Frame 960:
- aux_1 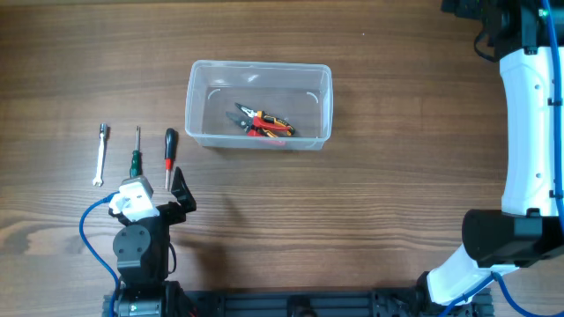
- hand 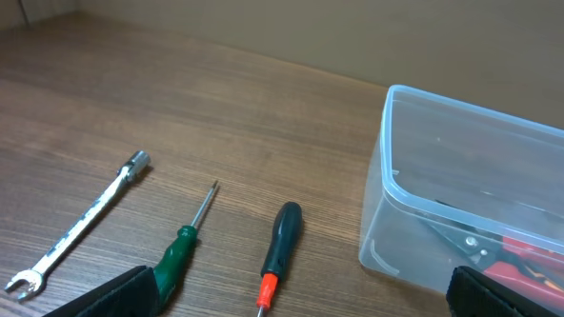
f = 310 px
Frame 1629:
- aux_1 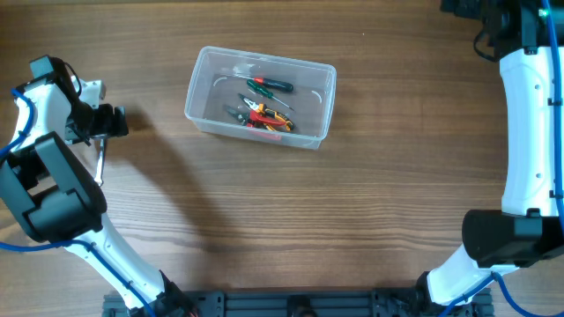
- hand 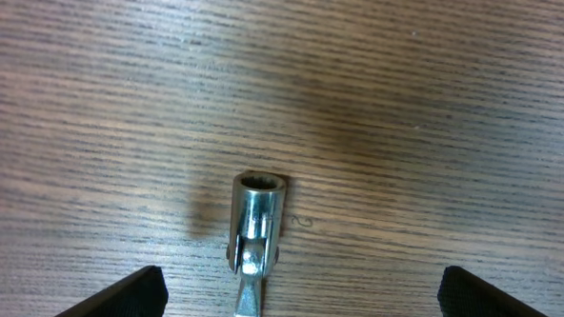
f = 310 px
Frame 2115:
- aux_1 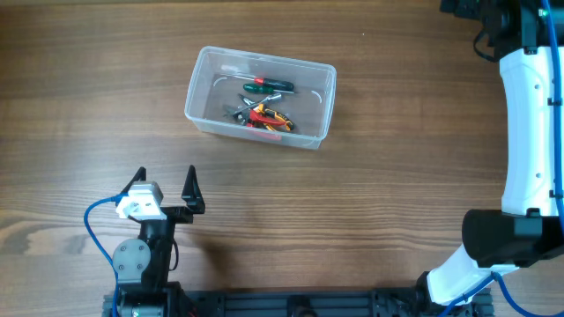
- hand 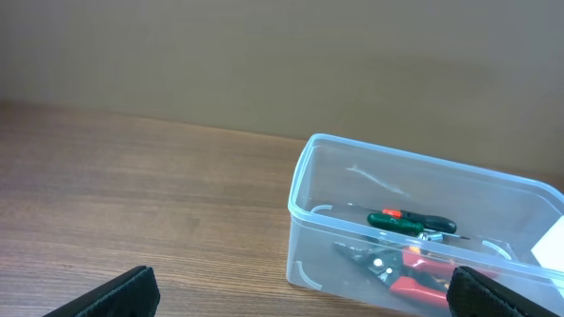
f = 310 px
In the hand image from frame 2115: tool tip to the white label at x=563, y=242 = 394 mm
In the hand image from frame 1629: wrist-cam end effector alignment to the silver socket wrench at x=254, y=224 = left 15 mm, up 16 mm
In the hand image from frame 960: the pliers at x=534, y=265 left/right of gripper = right
